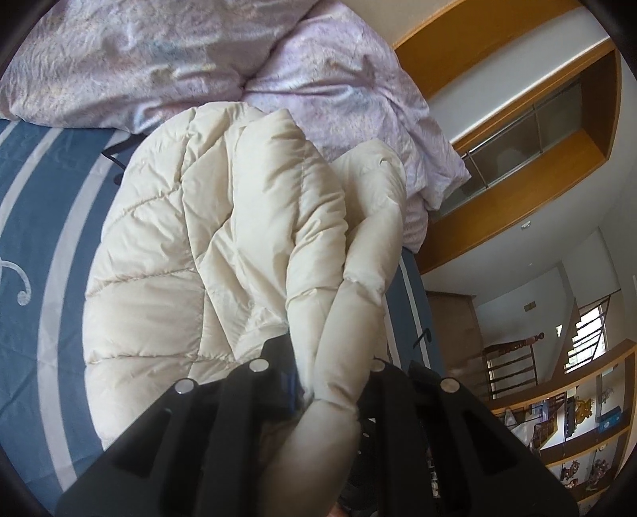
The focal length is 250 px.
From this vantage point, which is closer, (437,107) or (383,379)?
(383,379)

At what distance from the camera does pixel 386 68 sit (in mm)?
284

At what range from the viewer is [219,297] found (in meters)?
0.131

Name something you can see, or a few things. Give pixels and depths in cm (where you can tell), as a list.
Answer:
- crumpled lilac duvet (191, 59)
- stair railing (513, 370): 241.3 cm
- cream quilted puffer jacket (223, 254): 13.5 cm

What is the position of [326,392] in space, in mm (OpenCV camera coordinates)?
(3, 40, 67)

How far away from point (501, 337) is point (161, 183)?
14.044ft

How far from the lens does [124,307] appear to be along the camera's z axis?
10.7 cm

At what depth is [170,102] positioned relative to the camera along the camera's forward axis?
240 mm

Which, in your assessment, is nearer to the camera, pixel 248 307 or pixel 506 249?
pixel 248 307

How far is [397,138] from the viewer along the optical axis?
371mm

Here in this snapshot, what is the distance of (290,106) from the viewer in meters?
0.319

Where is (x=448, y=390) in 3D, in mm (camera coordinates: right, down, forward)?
(42, 42, 62)

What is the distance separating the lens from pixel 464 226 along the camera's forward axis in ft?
4.708

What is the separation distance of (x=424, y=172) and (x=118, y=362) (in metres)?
0.530

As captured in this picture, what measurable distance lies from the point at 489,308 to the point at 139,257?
4.279m

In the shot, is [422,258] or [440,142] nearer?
[440,142]

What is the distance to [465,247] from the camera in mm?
1419

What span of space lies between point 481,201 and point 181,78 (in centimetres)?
169.9
